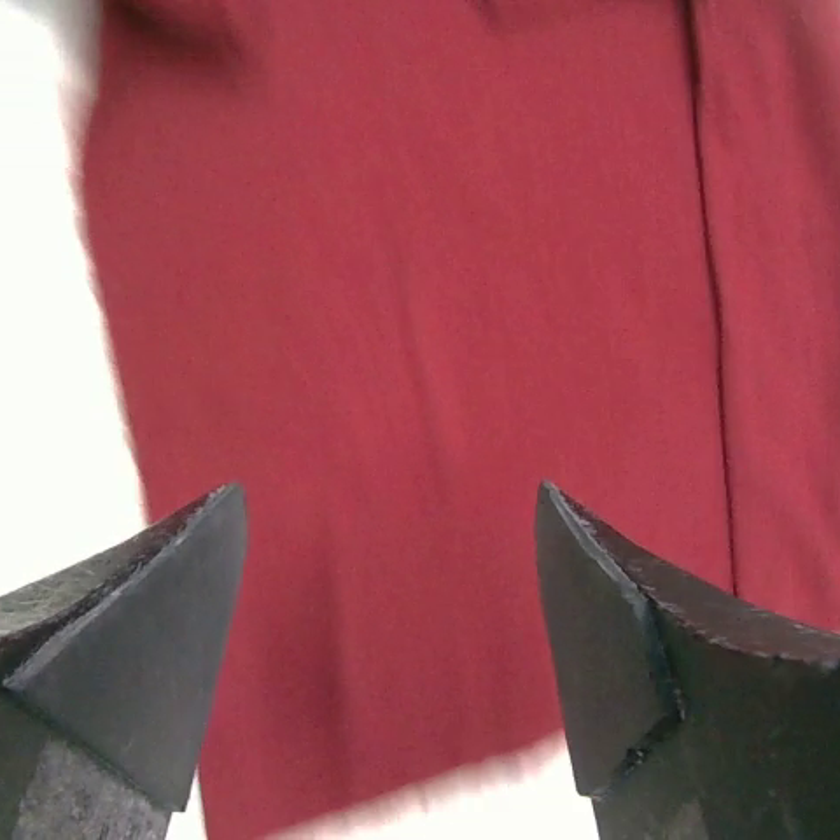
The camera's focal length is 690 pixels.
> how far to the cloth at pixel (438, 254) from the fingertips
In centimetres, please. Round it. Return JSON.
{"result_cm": 17}
